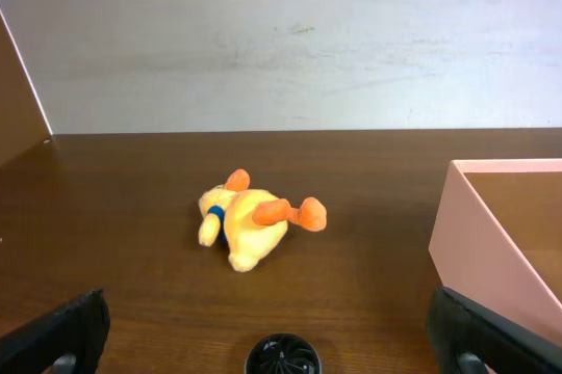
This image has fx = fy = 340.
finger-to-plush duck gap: 22.5 centimetres.
